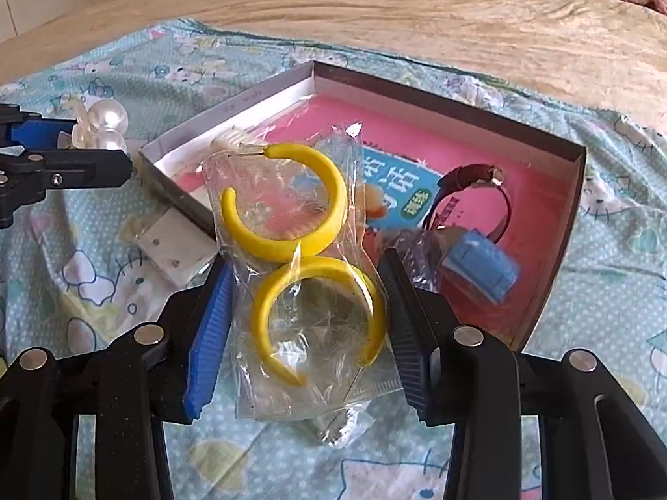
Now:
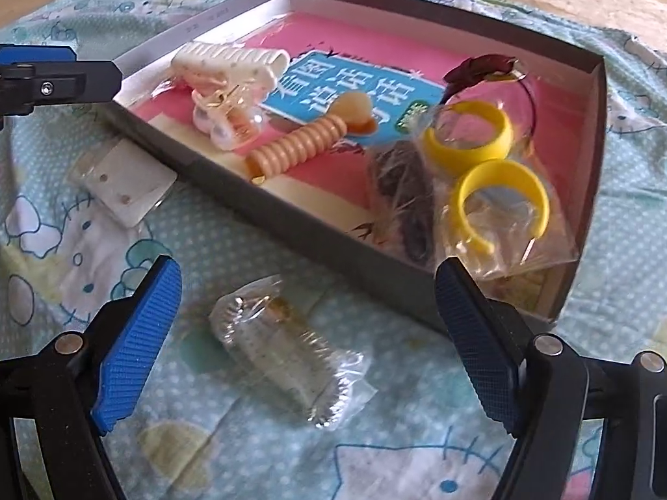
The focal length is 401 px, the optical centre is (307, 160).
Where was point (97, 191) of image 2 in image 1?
[149, 253]
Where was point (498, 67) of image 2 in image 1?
[482, 176]
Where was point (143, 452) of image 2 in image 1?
[191, 463]
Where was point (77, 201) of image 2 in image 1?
[129, 260]
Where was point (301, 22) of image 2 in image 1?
[324, 105]
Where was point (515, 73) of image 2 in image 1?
[494, 181]
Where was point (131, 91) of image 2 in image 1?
[175, 162]
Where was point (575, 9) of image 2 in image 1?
[573, 88]
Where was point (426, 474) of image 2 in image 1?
[409, 484]
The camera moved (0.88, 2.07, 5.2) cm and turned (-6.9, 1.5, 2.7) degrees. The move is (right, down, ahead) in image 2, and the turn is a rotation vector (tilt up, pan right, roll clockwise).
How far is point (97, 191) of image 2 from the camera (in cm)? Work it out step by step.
In image 1: (149, 253)
Lens distortion: too large to triangulate
Depth by eye ≈ 21.5 cm
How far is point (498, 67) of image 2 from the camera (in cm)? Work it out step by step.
In image 1: (482, 176)
Lens distortion: too large to triangulate
Depth by eye ≈ 15.5 cm
